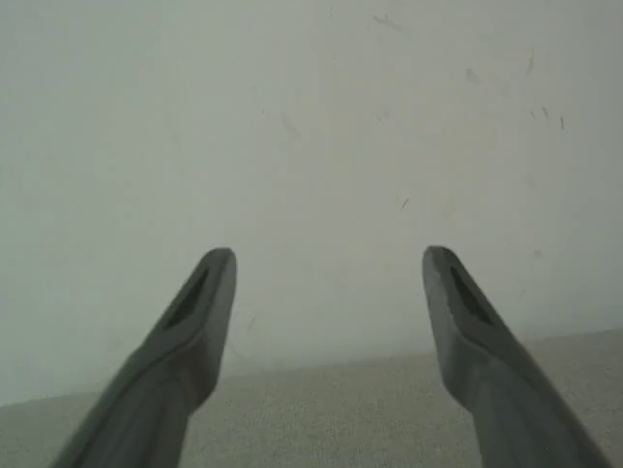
- camera range to the point at <495, 105>: 48.9 cm
- the point at <455, 39> range from camera: 46.7 cm
- the point at <598, 143> depth (from camera): 50.1 cm
- the point at <76, 316> camera distance: 60.1 cm
